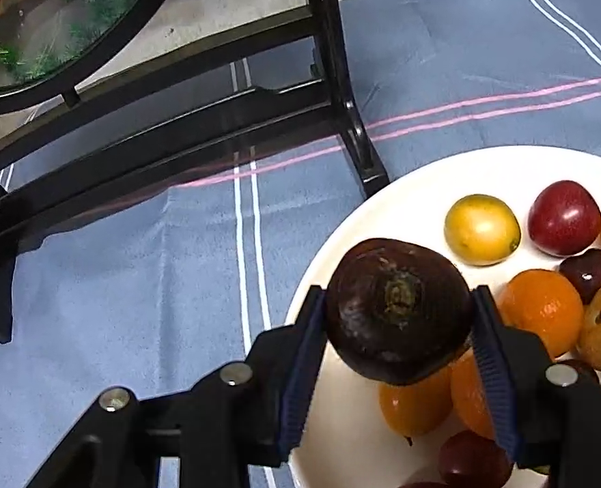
ok so the surface at (461, 314) and the surface at (399, 223), which one is further away from the camera in this shot The surface at (399, 223)
Tell me the distance from the viewpoint to the surface at (380, 437). A rough figure will do. 185 mm
Of the surface at (218, 21) and the surface at (70, 334), which sits deeper in the scene? The surface at (218, 21)
How far does the camera sit from the surface at (87, 173)? A rough figure will do. 287 mm
Could you estimate how far the surface at (141, 70) is from the camera? A rough figure will do. 234 mm
Distance between the surface at (461, 314) and the surface at (70, 334) please
A rough figure will do. 274 mm
